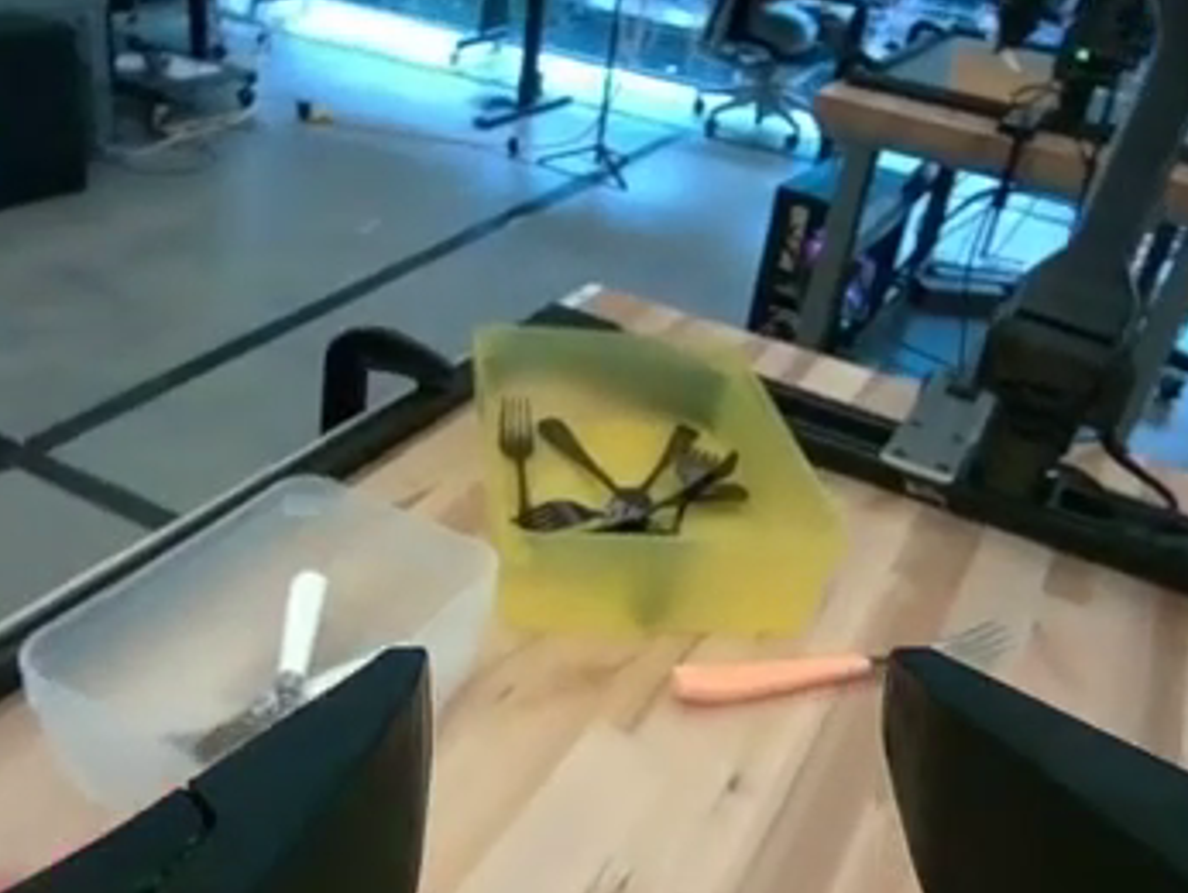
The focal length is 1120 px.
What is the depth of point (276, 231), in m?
3.23
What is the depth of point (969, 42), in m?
2.34
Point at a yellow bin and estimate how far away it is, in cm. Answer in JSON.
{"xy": [726, 578], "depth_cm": 58.3}
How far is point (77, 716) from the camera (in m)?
0.43
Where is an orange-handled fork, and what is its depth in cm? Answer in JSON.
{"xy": [709, 681], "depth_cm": 55.5}
